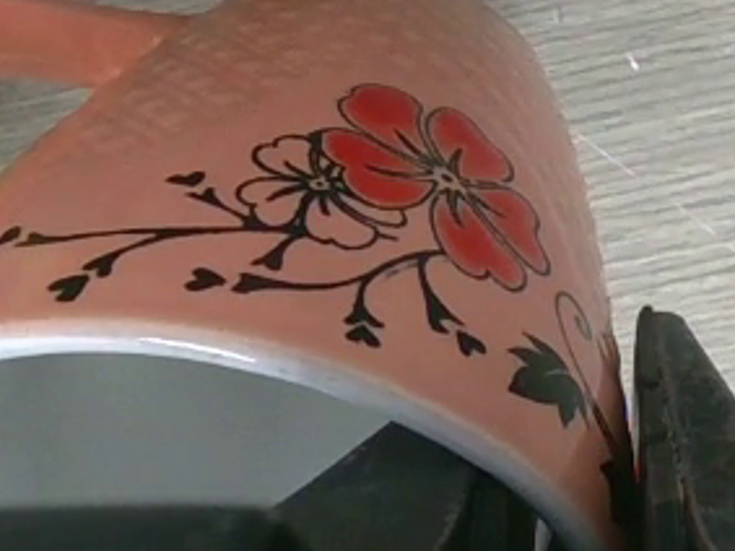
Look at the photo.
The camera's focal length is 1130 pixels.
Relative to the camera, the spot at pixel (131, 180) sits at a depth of 10.3 cm.
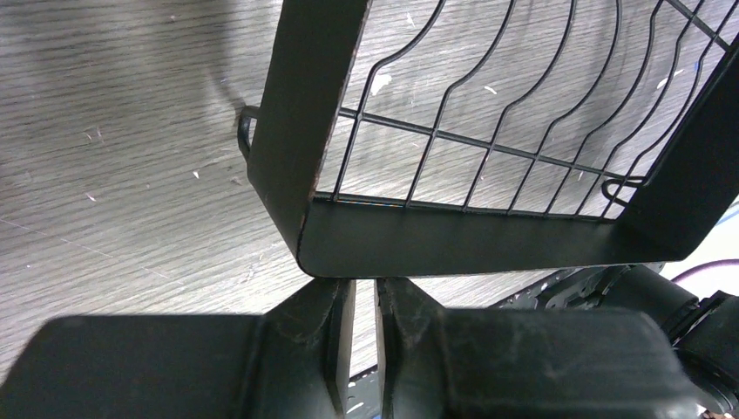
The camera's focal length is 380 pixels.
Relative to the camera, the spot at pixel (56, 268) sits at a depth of 13.5 cm.
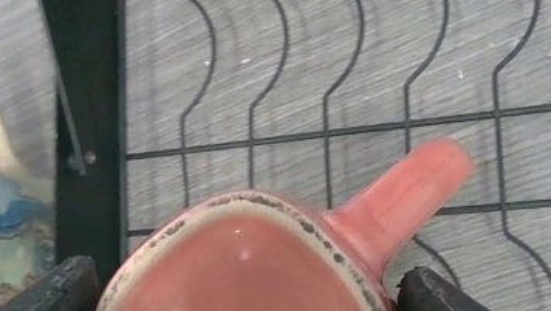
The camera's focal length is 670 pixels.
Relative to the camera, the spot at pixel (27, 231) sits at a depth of 29.9 cm.
